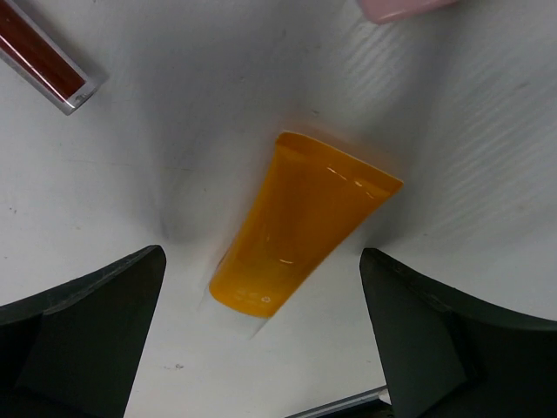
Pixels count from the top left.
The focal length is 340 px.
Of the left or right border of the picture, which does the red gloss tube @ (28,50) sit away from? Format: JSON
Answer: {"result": "right"}
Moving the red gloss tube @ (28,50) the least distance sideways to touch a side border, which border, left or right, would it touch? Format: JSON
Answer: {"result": "left"}
